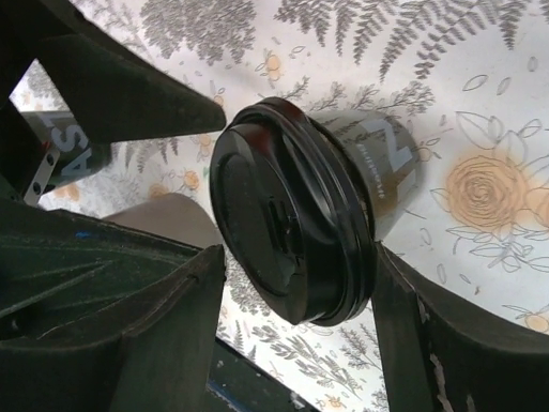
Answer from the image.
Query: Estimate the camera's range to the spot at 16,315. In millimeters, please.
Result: That's 153 mm.
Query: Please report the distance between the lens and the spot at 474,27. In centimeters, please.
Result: It's about 19 cm away.
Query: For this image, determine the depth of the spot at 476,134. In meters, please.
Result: Estimated at 0.21 m.
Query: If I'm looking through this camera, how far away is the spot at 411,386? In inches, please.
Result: About 4 in.
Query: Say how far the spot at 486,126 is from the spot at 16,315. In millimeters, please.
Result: Straight line: 219 mm.
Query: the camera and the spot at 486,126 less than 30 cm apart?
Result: Yes.
